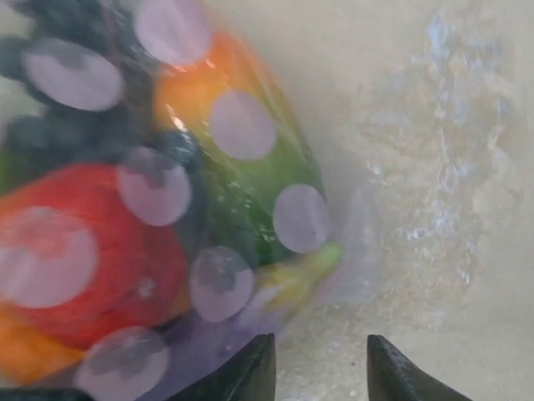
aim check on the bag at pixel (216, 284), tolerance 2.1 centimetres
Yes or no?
no
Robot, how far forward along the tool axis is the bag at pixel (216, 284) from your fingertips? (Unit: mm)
Close to 33 millimetres.
